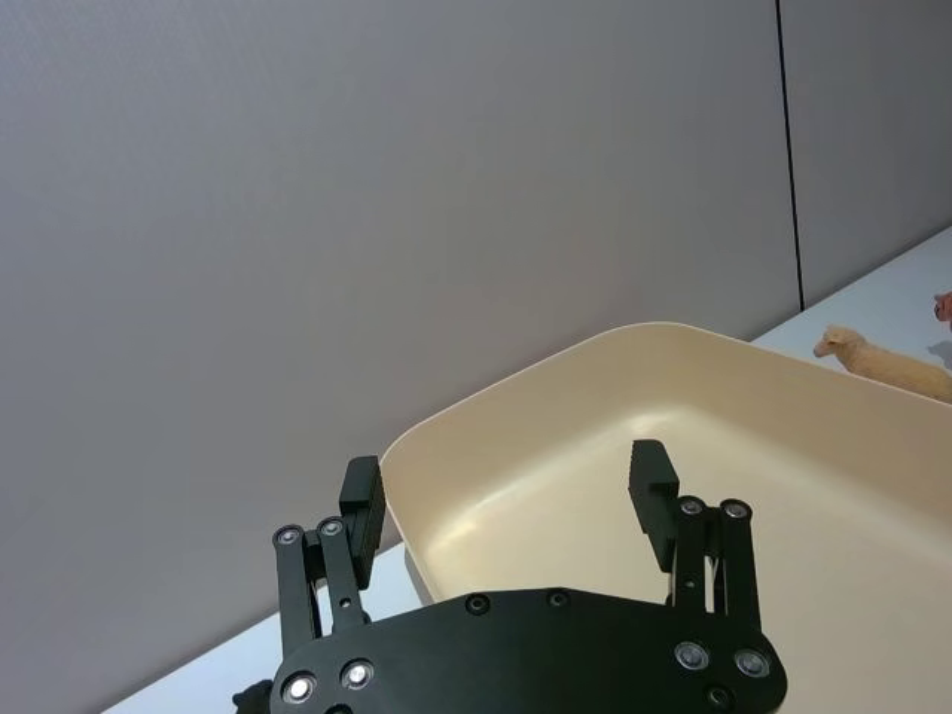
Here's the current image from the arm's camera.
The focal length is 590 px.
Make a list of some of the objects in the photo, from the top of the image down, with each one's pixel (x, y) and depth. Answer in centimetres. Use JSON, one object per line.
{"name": "toy sheep figurine", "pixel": [856, 354], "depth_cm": 37.4}
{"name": "beige plastic bin", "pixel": [847, 481], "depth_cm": 32.6}
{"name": "black plastic part", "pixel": [653, 487], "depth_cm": 15.4}
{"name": "black plastic part", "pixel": [362, 499], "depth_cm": 15.2}
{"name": "black plastic part", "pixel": [512, 652], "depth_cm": 9.7}

